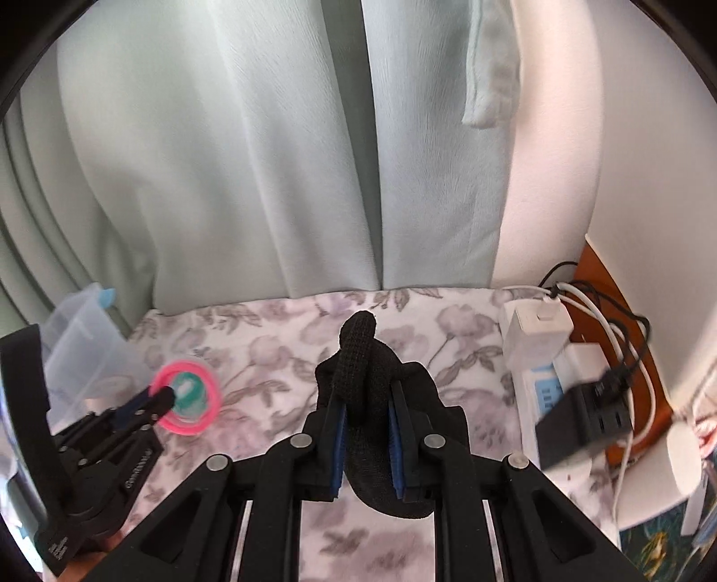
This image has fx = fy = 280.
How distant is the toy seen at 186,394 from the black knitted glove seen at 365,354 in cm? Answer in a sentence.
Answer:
I'd say 16.3 centimeters.
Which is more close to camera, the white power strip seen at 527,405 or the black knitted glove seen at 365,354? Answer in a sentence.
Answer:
The black knitted glove is in front.
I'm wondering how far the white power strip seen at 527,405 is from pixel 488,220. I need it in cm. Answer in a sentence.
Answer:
My estimate is 17.9 centimeters.
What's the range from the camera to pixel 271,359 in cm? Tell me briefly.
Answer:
Approximately 28.8 centimeters.
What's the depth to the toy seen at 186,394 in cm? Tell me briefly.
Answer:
About 18.0 centimeters from the camera.
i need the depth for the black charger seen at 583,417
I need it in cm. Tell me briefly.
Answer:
Roughly 10.0 centimeters from the viewpoint.
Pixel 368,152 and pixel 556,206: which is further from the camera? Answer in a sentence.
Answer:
I think pixel 556,206.
